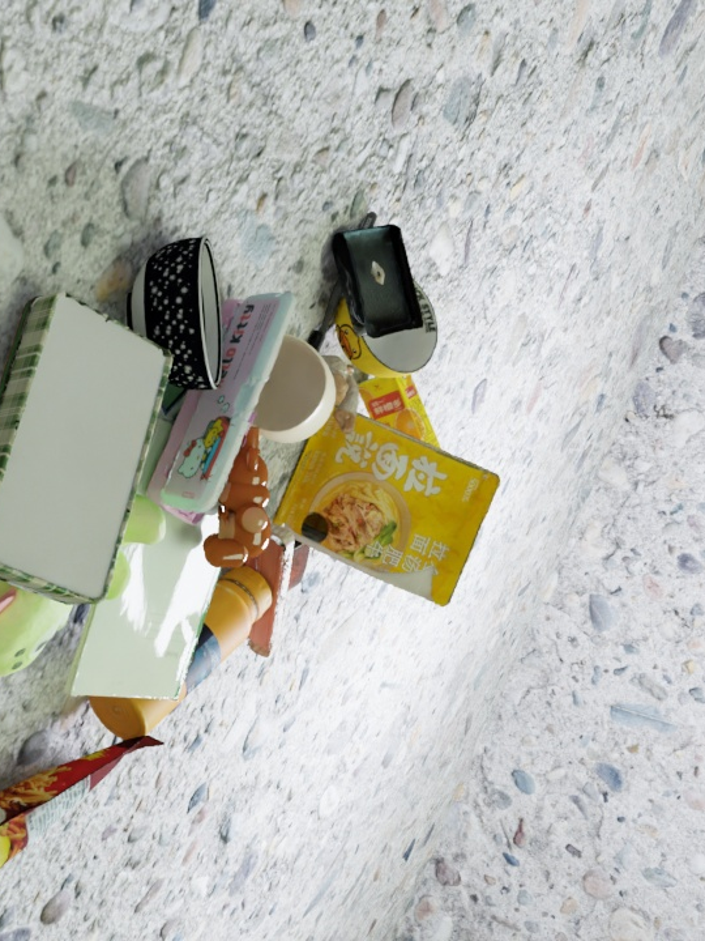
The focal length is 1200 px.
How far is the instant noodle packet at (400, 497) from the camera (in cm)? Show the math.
Endpoints: (297, 462), (475, 541)
Actual size ≈ 22.2 cm
Size in the image = √((475 - 297)² + (541 - 462)²) = 195 px
Depth = focal length · actual size / size in the image = 1200 · 22.2 / 195 = 136.6 cm
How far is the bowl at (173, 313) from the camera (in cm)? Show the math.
Endpoints: (178, 240), (183, 390)
Actual size ≈ 11.9 cm
Size in the image = √((183 - 178)² + (390 - 240)²) = 150 px
Depth = focal length · actual size / size in the image = 1200 · 11.9 / 150 = 95.2 cm
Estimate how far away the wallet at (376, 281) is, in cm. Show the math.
Endpoints: (362, 228), (391, 334)
Actual size ≈ 11.4 cm
Size in the image = √((391 - 362)² + (334 - 228)²) = 110 px
Depth = focal length · actual size / size in the image = 1200 · 11.4 / 110 = 124.4 cm
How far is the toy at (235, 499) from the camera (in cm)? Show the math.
Endpoints: (257, 430), (211, 565)
Actual size ≈ 13.2 cm
Size in the image = √((257 - 211)² + (565 - 430)²) = 143 px
Depth = focal length · actual size / size in the image = 1200 · 13.2 / 143 = 110.8 cm
